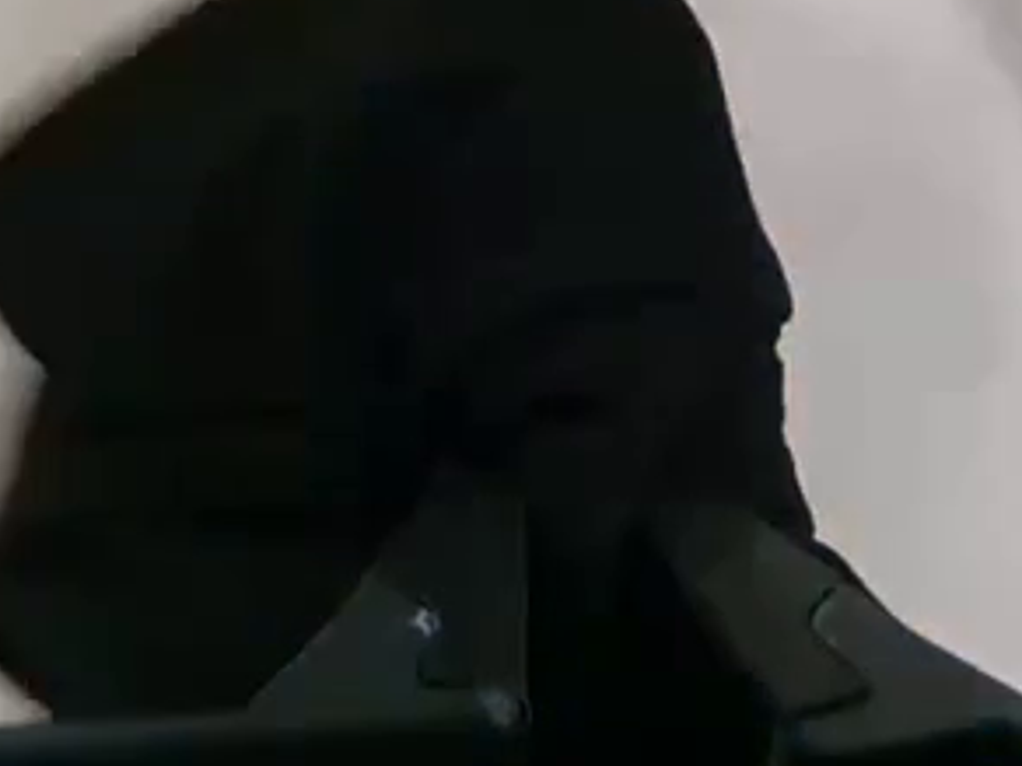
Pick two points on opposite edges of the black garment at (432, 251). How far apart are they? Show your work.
Real size ≈ 10.1 cm
Edges: (47, 372), (735, 157)
Size in the image = sqrt((735 - 47)^2 + (372 - 157)^2) = 721 px
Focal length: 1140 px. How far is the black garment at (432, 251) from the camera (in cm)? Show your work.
Depth = focal length * real size / size in the image = 1140 * 10.1 / 721 = 16.0 cm
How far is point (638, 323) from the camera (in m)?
0.133
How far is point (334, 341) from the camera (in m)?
0.148
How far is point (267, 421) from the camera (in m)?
0.151
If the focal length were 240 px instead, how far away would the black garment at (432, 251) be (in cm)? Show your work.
Depth = focal length * real size / size in the image = 240 * 10.1 / 721 = 3.4 cm
